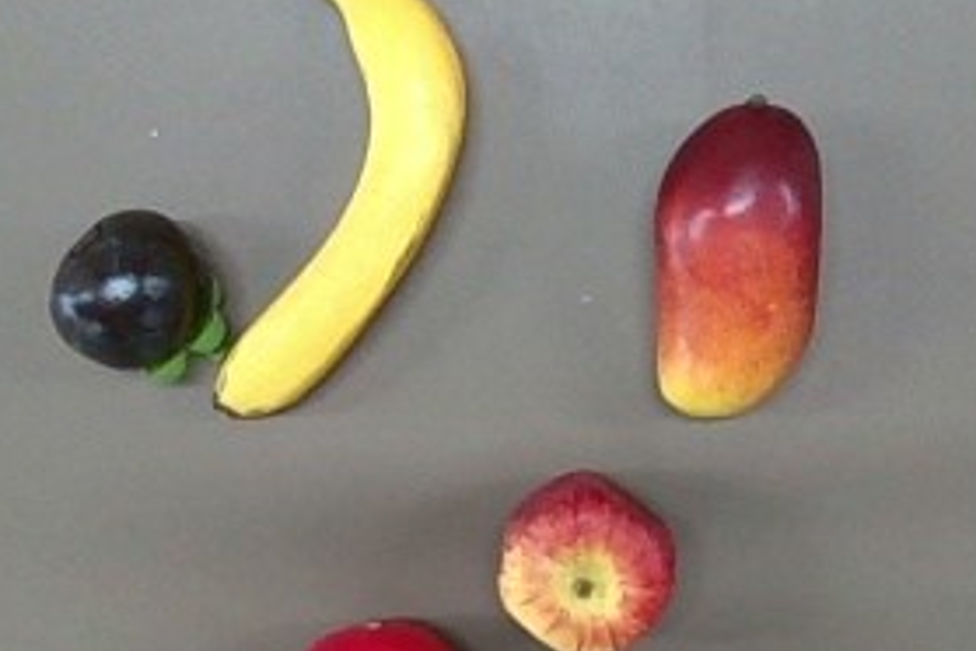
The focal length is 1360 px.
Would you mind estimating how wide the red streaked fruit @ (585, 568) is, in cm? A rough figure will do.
7 centimetres

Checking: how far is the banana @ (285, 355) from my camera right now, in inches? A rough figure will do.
21 inches

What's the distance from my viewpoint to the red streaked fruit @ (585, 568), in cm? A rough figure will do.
51 centimetres

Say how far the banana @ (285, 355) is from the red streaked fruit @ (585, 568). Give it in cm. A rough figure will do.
14 centimetres

